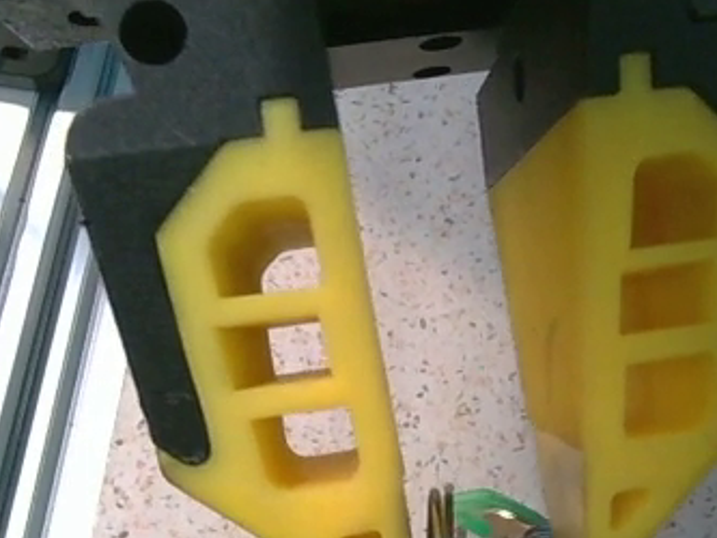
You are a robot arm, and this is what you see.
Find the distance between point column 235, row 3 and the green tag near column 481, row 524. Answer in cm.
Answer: 25.2
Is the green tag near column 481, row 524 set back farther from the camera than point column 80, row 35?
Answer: yep
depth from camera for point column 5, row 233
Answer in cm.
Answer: 33.7
